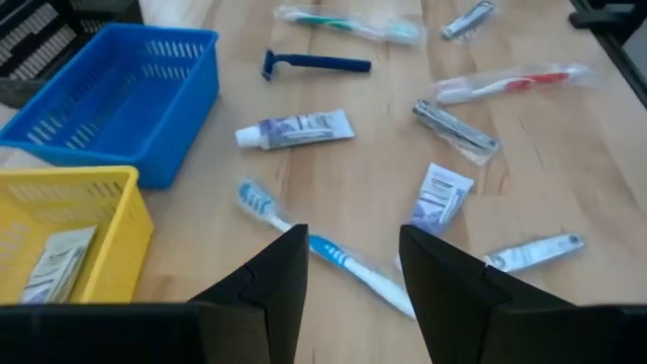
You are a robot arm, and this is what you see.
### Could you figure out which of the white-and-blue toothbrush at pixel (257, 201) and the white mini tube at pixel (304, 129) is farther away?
the white mini tube

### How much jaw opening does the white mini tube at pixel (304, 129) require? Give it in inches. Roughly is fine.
1in

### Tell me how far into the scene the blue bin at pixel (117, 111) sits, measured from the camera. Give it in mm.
312mm

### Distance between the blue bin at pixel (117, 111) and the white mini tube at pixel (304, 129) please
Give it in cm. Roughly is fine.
19cm

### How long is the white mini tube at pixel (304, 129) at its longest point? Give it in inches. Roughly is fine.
4in

